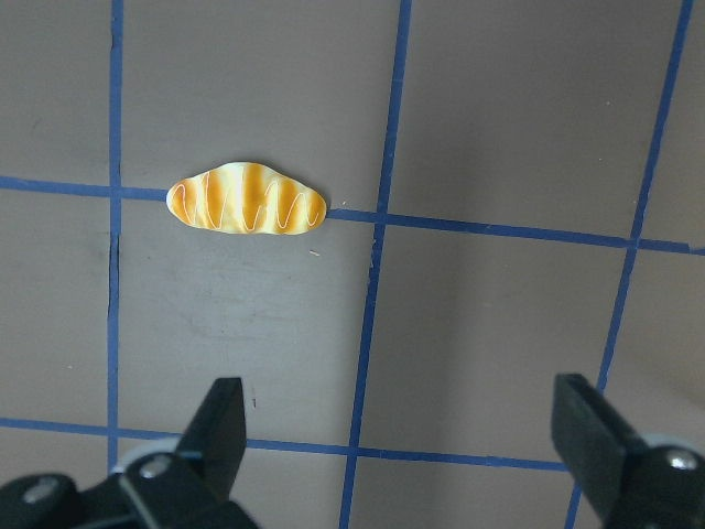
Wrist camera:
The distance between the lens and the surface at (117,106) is 44.1 cm.
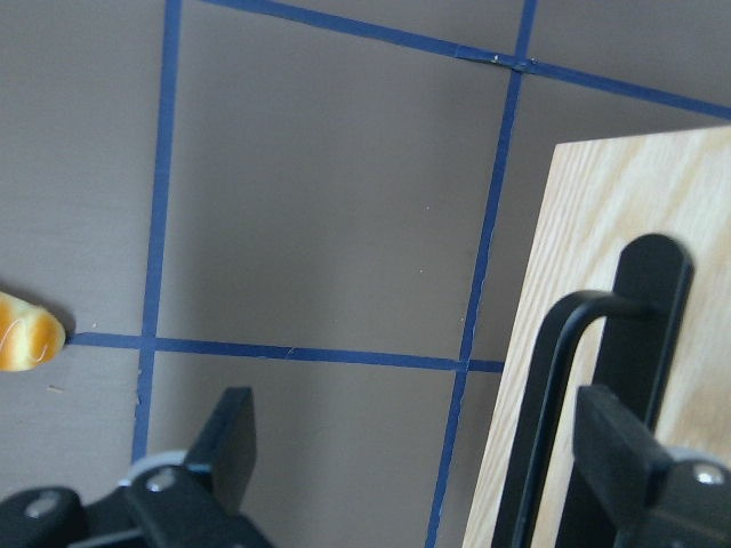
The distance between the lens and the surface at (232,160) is 36.3 cm.
